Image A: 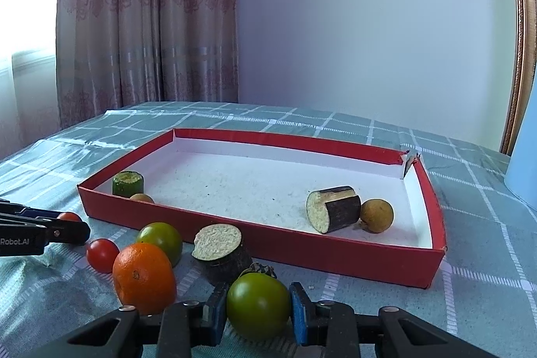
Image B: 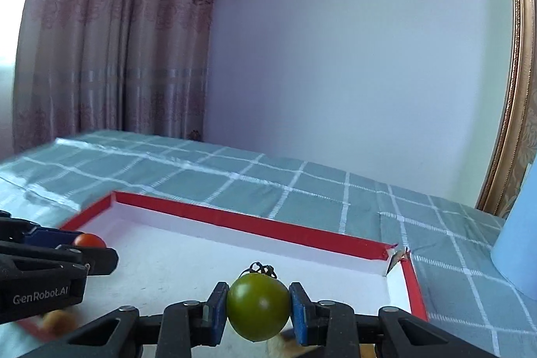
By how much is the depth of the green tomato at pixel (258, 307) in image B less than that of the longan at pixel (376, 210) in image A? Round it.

0.10 m

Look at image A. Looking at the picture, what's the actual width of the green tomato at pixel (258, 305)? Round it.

around 0.03 m

